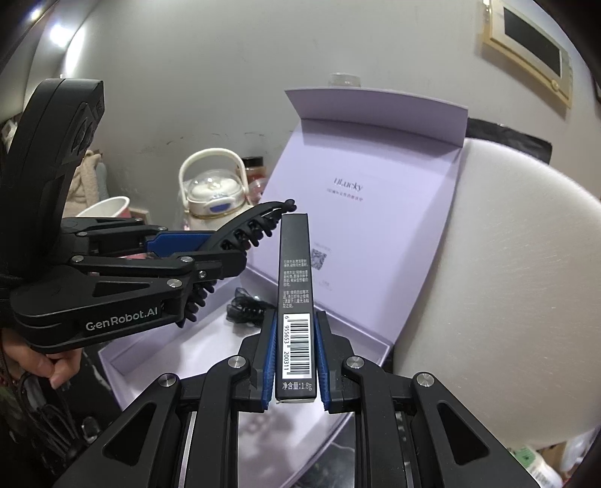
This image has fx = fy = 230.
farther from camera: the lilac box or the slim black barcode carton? lilac box
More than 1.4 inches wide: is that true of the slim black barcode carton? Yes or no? No.
